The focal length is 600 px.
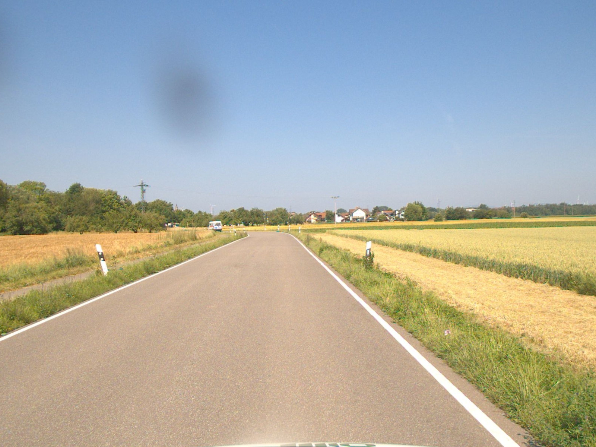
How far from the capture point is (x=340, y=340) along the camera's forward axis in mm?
7811

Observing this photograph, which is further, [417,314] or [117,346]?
[417,314]

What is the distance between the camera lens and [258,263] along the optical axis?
2246cm

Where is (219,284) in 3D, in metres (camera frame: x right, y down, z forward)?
(-1.97, 1.45, 15.18)

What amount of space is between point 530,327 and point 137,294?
27.1 ft

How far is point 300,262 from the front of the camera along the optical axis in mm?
22547

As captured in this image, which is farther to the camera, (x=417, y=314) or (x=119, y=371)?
(x=417, y=314)

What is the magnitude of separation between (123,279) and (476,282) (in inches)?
421

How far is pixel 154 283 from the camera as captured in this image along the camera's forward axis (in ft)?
53.5

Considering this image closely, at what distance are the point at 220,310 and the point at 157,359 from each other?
368 centimetres

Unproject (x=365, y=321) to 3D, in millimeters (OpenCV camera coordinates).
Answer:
(1060, 1470, 9501)

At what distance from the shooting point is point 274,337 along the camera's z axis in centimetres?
805

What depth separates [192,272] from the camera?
19706 millimetres

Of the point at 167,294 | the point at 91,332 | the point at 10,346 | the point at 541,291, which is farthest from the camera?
the point at 541,291

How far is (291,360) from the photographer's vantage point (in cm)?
680

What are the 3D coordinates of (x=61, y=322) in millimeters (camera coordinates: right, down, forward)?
(-3909, 1556, 9949)

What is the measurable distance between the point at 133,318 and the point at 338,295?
4517 millimetres

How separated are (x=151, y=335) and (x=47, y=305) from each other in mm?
3605

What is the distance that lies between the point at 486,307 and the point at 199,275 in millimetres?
8737

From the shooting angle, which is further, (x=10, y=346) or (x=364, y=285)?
(x=364, y=285)

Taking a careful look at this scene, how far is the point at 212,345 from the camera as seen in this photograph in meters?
7.47

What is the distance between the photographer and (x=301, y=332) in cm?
839

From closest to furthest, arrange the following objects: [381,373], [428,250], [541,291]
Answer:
[381,373] < [541,291] < [428,250]
